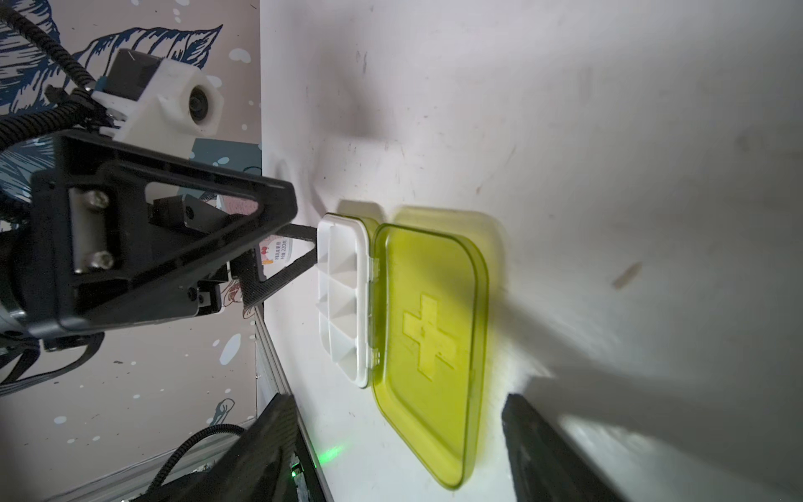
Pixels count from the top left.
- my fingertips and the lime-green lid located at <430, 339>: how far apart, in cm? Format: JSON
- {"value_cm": 3.8}
